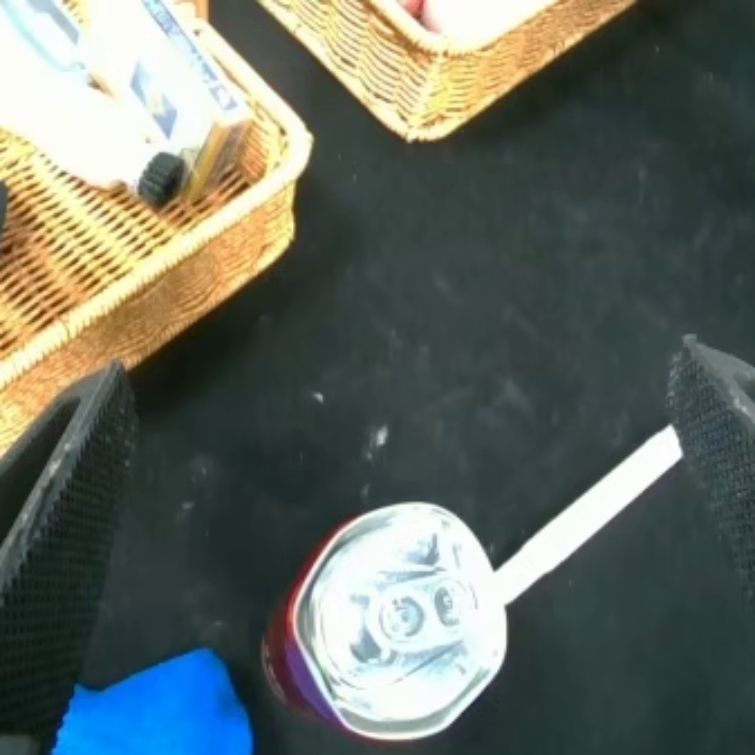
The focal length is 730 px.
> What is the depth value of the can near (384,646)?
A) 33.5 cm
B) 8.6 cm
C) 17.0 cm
C
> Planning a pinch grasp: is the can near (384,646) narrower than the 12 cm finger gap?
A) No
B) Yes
B
